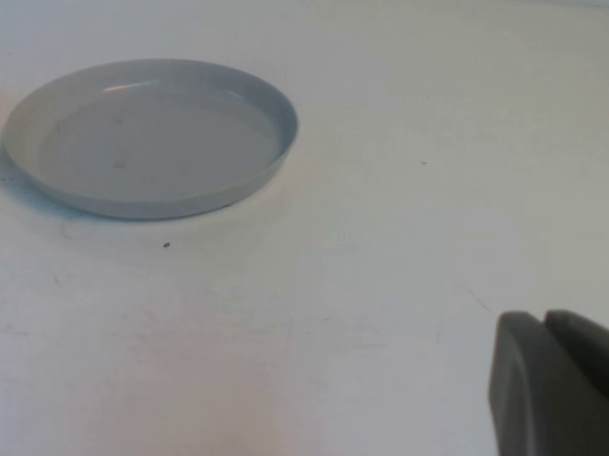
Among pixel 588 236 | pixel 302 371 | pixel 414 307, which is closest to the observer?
pixel 302 371

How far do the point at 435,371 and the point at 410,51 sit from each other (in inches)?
15.99

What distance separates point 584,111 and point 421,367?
355mm

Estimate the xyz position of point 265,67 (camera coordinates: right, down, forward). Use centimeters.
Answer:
(-3.5, -14.4, 55.5)

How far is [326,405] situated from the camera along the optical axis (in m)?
0.28

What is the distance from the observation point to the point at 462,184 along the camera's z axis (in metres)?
0.43

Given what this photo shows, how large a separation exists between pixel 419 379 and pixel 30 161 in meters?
0.28

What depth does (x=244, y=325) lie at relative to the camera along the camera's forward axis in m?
0.31

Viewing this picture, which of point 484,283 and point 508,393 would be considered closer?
point 508,393

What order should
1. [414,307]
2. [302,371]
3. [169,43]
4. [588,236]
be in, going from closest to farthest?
[302,371]
[414,307]
[588,236]
[169,43]

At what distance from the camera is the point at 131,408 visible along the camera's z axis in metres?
0.27

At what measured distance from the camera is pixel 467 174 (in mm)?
446

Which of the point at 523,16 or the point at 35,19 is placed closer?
the point at 35,19

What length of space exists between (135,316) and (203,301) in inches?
1.36

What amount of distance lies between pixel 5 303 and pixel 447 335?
225mm

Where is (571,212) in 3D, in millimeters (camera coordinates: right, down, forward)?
(182, -11, 420)

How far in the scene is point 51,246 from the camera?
34.4 centimetres

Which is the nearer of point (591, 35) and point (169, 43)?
point (169, 43)

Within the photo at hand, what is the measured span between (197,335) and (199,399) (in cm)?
3.8

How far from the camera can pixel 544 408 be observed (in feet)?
0.27

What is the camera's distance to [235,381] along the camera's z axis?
0.933 feet

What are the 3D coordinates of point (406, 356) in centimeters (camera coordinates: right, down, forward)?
(5.1, 6.5, 30.6)

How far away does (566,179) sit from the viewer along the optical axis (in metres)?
0.45
